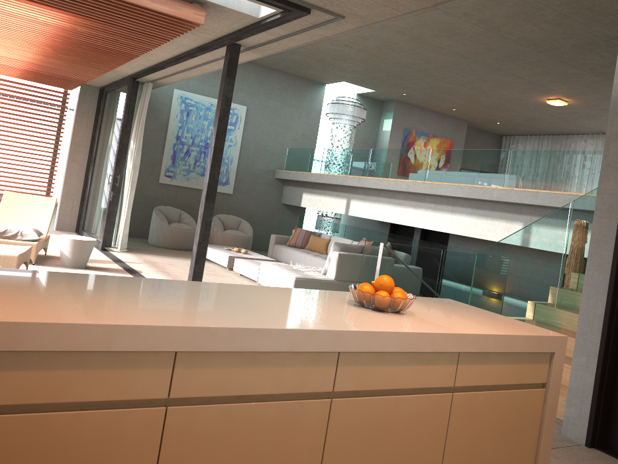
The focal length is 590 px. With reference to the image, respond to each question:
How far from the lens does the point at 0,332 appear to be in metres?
1.57

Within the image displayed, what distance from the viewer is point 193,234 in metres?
11.7

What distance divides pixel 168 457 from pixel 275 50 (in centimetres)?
529

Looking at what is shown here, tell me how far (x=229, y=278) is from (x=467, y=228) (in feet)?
12.2

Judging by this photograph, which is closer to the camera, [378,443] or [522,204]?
[378,443]

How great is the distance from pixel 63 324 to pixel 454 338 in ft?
4.94

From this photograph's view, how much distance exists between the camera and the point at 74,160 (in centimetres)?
1171

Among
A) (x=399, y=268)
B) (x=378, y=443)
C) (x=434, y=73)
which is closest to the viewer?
(x=378, y=443)

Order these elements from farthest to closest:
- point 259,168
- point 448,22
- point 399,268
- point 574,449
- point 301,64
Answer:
point 259,168 → point 301,64 → point 448,22 → point 399,268 → point 574,449

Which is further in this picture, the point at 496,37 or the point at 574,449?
the point at 496,37

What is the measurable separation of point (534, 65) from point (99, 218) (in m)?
8.02

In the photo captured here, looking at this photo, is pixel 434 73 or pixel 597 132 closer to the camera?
pixel 434 73

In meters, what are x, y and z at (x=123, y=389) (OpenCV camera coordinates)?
(-0.55, 0.46, 1.78)

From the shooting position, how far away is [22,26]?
650 cm

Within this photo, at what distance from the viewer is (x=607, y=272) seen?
4018 millimetres

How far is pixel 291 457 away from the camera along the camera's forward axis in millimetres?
2111

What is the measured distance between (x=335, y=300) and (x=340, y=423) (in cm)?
68

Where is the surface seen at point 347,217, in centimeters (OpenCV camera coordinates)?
(96, -36, 1467)

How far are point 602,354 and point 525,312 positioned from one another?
75.1 inches

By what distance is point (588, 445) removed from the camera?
4.03m

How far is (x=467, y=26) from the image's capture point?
334 inches

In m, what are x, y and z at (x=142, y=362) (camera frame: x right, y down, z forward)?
(-0.50, 0.39, 1.79)

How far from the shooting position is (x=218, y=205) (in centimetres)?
1339
